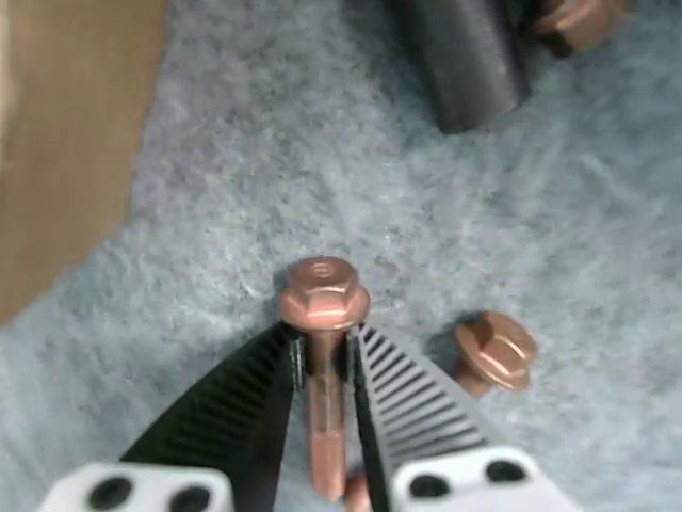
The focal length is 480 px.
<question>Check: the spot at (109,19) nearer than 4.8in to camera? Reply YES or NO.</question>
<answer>YES</answer>
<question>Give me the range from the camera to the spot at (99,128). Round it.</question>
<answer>3in</answer>
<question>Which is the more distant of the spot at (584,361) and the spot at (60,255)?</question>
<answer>the spot at (584,361)</answer>
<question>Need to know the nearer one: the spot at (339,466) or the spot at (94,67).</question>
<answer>the spot at (94,67)</answer>
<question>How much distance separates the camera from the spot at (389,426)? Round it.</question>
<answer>3in</answer>
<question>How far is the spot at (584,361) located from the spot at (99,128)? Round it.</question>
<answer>5in</answer>
